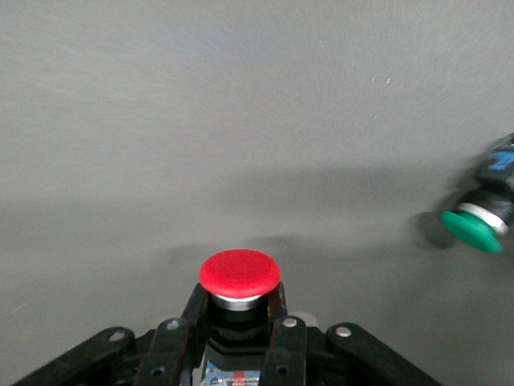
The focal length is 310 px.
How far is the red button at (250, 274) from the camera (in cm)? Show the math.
Real size ~ 3.8 cm
Endpoints: (199, 274), (279, 274)
Size in pixels = 279 - 199 = 80 px
Depth = focal length * real size / size in pixels = 310 * 3.8 / 80 = 14.7 cm
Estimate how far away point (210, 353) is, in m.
0.143
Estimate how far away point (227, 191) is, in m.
0.209
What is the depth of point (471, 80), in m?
0.200
